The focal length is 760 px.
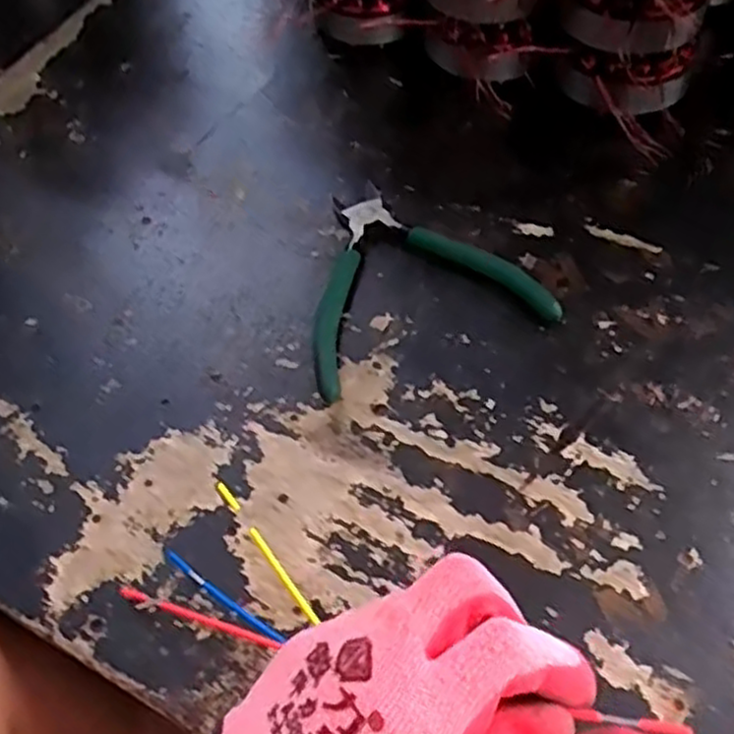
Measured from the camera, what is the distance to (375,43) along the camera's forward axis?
548mm

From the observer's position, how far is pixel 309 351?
1.332 feet

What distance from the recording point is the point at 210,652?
32.0 centimetres

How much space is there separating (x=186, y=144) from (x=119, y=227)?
80mm

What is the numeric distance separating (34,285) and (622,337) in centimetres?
33.6

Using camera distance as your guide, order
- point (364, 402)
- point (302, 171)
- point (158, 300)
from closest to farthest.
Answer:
point (364, 402), point (158, 300), point (302, 171)

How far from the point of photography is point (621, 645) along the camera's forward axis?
31.1 centimetres

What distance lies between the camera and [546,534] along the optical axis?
0.341 meters

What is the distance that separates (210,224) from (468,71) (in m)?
0.204

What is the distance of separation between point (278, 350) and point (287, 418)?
0.043 metres

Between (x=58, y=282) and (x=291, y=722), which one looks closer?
(x=291, y=722)

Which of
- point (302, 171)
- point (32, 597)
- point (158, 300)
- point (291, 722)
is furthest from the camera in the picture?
point (302, 171)

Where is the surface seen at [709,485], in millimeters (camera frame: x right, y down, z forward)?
(158, 55, 349)

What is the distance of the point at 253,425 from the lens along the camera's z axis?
38.4 cm

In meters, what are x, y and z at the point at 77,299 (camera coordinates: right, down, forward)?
(-0.168, -0.039, 0.439)

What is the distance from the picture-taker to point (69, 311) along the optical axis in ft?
1.420

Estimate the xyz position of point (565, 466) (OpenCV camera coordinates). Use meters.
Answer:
(0.094, 0.047, 0.359)

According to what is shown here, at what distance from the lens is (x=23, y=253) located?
0.468 metres

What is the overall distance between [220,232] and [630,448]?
267 mm

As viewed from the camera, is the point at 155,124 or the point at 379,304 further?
the point at 155,124

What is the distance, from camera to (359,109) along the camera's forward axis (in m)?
0.527

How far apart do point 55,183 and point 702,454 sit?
0.424m

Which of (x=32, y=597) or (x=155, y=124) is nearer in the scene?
(x=32, y=597)
